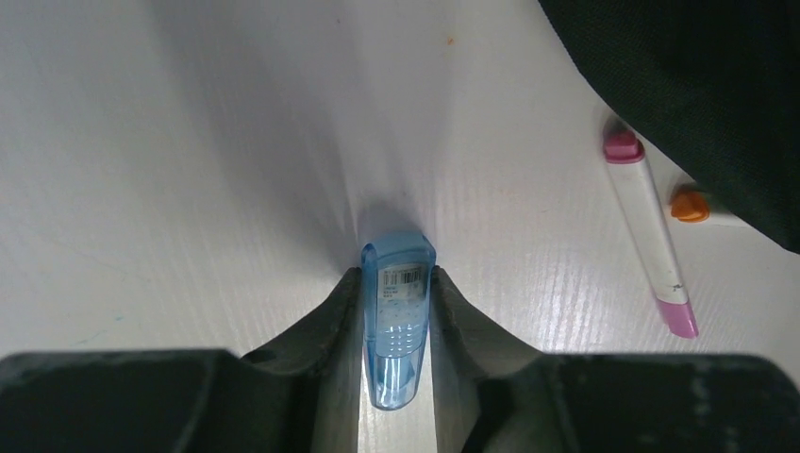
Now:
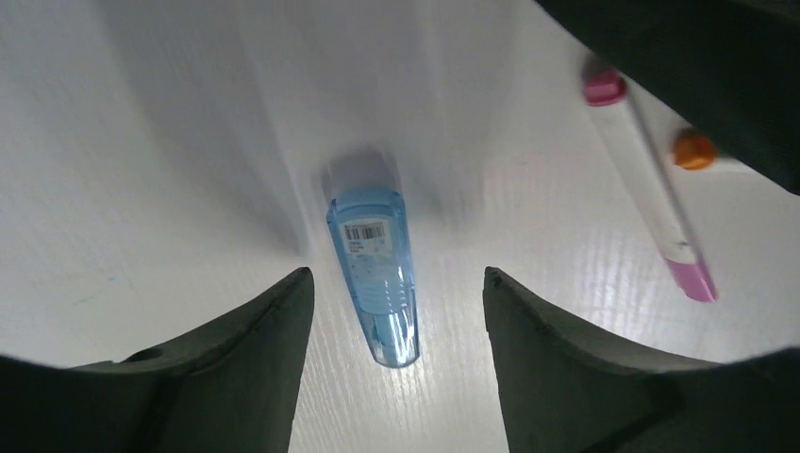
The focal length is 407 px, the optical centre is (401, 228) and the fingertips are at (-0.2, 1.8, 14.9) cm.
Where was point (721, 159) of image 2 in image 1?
[714, 214]
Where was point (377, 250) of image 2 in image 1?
[409, 293]
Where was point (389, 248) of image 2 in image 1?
[420, 292]
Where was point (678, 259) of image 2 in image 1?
[670, 299]
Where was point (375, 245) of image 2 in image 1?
[409, 289]
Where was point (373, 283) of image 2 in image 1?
[395, 327]
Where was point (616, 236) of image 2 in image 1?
[615, 278]
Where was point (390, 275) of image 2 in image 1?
[414, 318]
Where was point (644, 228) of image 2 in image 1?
[641, 272]
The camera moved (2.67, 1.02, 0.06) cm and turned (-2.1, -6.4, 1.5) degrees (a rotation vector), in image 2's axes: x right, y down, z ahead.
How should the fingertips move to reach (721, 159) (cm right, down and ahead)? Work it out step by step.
In image 1: (714, 214)
Lens distortion: small
With the camera's turn undone = (714, 214) rotated by (2.1, 6.4, -1.5) degrees = (794, 187)
Shift in x = 794 - 721 = 73 px
Pixels from centre = 794 - 401 = 393 px
Depth = (focal length × move right - pixels from centre × move ahead) / shift = (407 × 2.67 - 393 × 0.06) / 73 = (1086.69 - 23.58) / 73 = 1063.11 / 73 = 14.6 cm
Right of the camera = (x - centre x) × depth / focal length = (721 - 401) × 14.6 / 407 = 11.5 cm
Down from the camera = (y - centre y) × depth / focal length = (159 - 228) × 14.6 / 407 = -2.5 cm
Offset = (right, down, depth) - fingertips = (11.5, -2.5, 14.6) - (-0.2, 1.8, 14.9) = (11.7, -4.3, -0.3) cm
Would closing now pinch that exact spot? no
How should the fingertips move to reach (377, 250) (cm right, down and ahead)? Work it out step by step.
In image 1: (409, 293)
Lens distortion: small
With the camera's turn undone = (409, 293) rotated by (2.1, 6.4, -1.5) degrees = (456, 277)
Shift in x = 456 - 377 = 79 px
Pixels from centre = 456 - 401 = 55 px
Depth = (focal length × move right - pixels from centre × move ahead) / shift = (407 × 2.67 - 55 × 0.06) / 79 = (1086.69 - 3.3) / 79 = 1083.39 / 79 = 13.7 cm
Right of the camera = (x - centre x) × depth / focal length = (377 - 401) × 13.7 / 407 = -0.8 cm
Down from the camera = (y - centre y) × depth / focal length = (250 - 228) × 13.7 / 407 = 0.7 cm
Offset = (right, down, depth) - fingertips = (-0.8, 0.7, 13.7) - (-0.2, 1.8, 14.9) = (-0.6, -1.1, -1.2) cm
Would closing now pinch that exact spot? maybe
